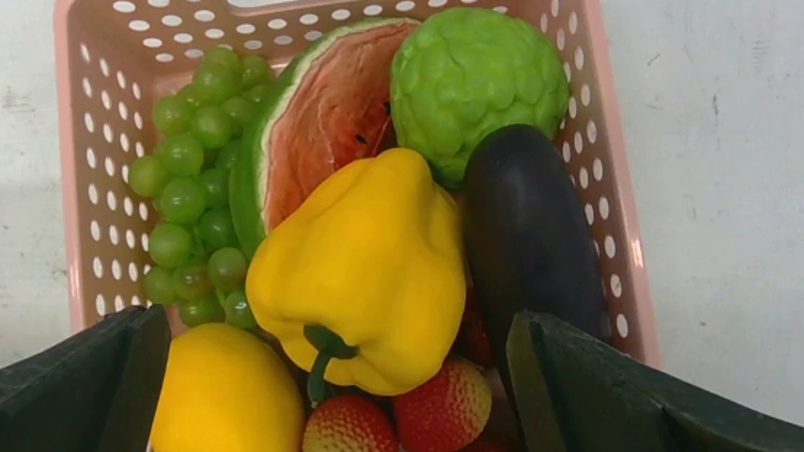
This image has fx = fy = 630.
Operator: If a sideways scanning beam hits the pepper near (354, 278) after the yellow round fruit near (231, 413), is it travelling toward the right or left?
Robot: right
Operator: Is it wrong to say that the pepper near (354, 278) sits left of the yellow round fruit near (231, 413) from the camera's point of view?
Robot: yes
Operator: If a waterline drawn on the image rose steadily from its bottom edge, which of the yellow round fruit near (231, 413) or the pepper near (354, 278) would it reach first?
Robot: the yellow round fruit
